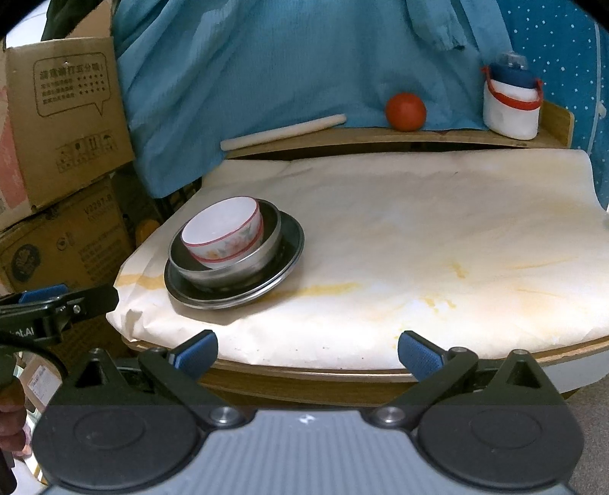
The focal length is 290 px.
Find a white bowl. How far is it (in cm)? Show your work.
Pixel: (227, 227)
Opposite edges: (193, 255), (258, 204)
Apparent size = sqrt((258 - 193)^2 + (255 - 204)^2) = 83 px
Real size ≈ 8.2 cm
Distance = focal length * real size / apparent size = 290 * 8.2 / 83 = 28.7 cm
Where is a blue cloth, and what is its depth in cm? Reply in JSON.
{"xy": [208, 72], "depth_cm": 32.7}
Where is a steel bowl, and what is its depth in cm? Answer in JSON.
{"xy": [204, 277], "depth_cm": 25.6}
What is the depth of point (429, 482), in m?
0.037
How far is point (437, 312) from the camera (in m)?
0.227
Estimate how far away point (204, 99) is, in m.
0.359
